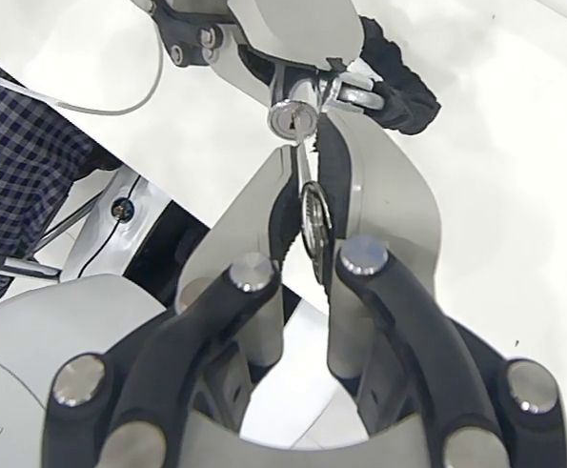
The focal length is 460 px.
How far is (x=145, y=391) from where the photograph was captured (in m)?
0.071

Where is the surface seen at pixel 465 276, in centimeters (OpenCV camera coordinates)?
(17.6, 4.3, 44.7)

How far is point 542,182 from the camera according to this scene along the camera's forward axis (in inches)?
15.46

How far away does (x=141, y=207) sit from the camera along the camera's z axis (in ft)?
2.746

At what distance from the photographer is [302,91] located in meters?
0.158

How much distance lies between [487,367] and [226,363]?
0.044 metres

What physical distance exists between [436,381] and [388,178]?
4.7 centimetres

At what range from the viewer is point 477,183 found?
0.413 m

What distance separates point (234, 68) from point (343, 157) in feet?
0.323

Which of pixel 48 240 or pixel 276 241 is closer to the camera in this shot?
pixel 276 241

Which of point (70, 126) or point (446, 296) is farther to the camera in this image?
point (70, 126)

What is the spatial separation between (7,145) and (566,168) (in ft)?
2.322

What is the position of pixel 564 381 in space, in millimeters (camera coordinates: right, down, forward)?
(273, 146, 448)

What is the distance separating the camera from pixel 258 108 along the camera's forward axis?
1.508ft

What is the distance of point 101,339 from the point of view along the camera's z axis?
46.8cm

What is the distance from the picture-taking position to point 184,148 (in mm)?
502

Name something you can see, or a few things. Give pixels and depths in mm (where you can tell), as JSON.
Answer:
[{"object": "keyhole", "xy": [290, 120], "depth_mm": 154}, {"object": "key ring", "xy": [313, 225]}]
